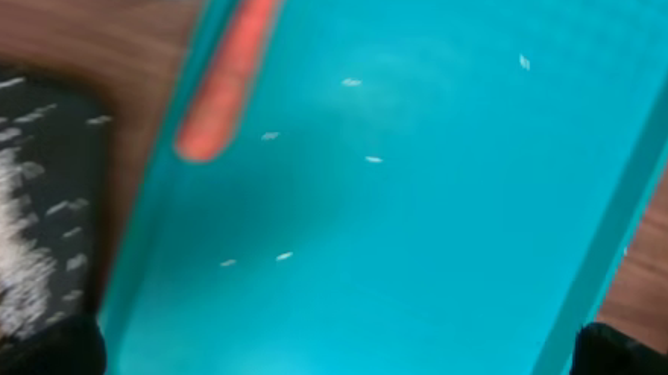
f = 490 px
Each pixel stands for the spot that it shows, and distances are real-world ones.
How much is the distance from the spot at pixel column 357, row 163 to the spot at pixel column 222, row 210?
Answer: Looks like 0.09 m.
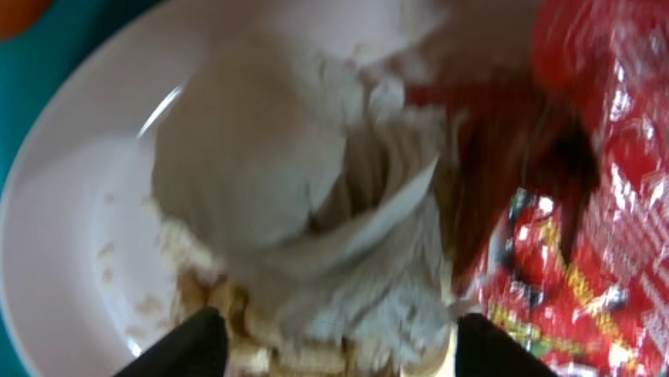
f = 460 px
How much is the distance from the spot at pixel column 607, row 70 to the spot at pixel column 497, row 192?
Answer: Looks like 0.03 m.
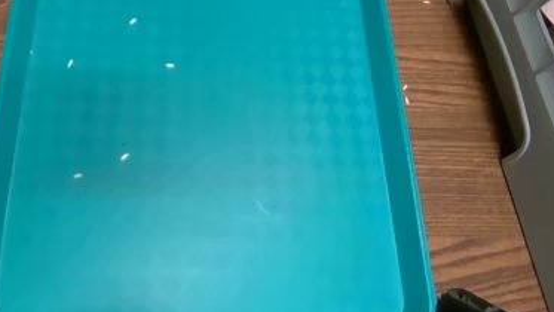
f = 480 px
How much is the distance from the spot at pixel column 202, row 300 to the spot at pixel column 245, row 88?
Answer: Looks like 0.16 m.
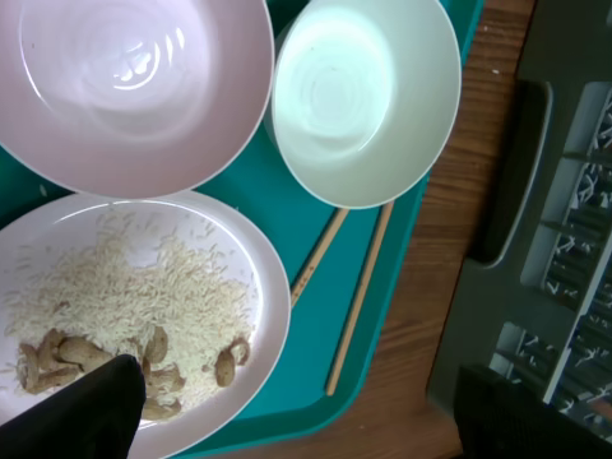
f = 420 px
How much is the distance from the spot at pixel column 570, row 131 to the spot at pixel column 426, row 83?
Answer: Looks like 0.13 m.
